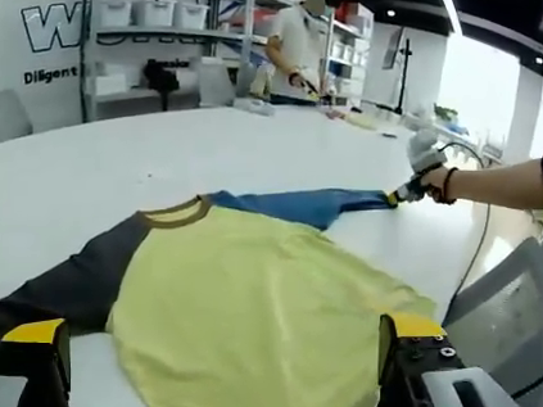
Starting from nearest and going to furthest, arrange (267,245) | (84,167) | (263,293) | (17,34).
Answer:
(263,293) < (267,245) < (84,167) < (17,34)

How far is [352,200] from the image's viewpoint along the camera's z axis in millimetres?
565

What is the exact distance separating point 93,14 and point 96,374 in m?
2.13

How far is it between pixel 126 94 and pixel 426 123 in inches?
136.23

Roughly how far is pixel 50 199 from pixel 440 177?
0.74 meters

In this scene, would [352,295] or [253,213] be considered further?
[253,213]

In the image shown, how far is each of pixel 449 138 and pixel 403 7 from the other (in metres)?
3.53

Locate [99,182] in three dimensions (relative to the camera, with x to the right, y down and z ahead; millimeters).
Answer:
(-353, -42, 481)

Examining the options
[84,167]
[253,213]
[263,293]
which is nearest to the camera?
[263,293]

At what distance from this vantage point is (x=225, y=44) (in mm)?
2868

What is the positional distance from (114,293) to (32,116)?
8.320 ft

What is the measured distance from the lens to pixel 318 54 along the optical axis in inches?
65.08

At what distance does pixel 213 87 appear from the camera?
2167mm

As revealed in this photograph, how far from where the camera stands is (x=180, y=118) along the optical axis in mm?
1018

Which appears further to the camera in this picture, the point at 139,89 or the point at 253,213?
the point at 139,89

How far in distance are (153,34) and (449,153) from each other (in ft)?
9.30

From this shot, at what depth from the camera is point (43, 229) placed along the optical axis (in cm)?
32.4

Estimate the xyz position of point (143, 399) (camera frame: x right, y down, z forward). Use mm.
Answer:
(-104, 178, 176)

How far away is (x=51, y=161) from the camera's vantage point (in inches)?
20.93

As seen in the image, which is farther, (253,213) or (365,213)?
(365,213)

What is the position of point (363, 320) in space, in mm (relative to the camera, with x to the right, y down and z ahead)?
(120, 143, 304)

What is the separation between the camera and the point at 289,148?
849 millimetres

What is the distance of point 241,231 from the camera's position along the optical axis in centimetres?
41.3
